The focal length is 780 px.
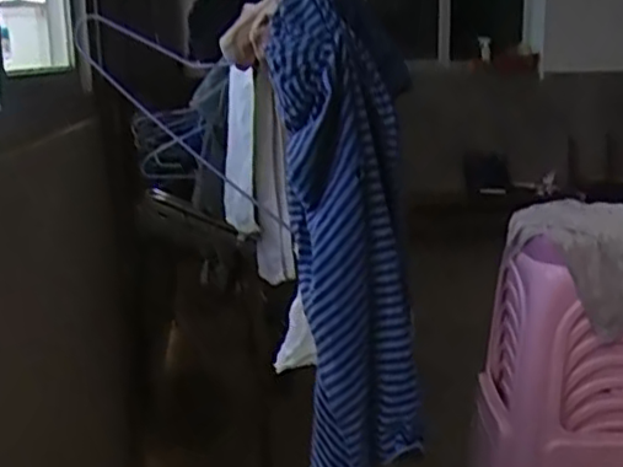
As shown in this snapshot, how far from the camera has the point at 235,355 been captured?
1703 mm

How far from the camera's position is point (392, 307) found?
569 mm

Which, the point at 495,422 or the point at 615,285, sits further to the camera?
the point at 495,422

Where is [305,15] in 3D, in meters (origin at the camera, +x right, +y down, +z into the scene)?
(-0.004, -0.160, 0.574)

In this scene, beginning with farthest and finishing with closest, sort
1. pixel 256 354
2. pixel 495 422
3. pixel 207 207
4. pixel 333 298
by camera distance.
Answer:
1. pixel 256 354
2. pixel 495 422
3. pixel 207 207
4. pixel 333 298

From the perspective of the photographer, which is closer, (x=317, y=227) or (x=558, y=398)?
(x=317, y=227)

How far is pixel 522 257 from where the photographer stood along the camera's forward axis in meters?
1.417

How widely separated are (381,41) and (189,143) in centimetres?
81.9

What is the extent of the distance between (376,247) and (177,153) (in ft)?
3.184

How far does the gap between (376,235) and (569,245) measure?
880 mm

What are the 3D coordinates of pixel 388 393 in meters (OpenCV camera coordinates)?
(0.057, 0.119, 0.576)

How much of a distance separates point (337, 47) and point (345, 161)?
0.269 ft

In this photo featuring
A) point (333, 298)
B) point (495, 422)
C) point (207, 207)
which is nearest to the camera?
point (333, 298)

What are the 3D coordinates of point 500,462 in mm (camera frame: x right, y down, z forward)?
(352, 427, 1432)

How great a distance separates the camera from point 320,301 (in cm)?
56.8

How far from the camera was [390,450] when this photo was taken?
578 millimetres

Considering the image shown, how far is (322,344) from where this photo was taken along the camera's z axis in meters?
0.575

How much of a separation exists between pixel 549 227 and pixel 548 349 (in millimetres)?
221

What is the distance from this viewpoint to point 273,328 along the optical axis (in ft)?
5.725

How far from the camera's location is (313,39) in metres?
0.567

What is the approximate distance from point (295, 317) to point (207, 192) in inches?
22.57

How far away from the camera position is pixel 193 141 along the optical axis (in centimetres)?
136.0
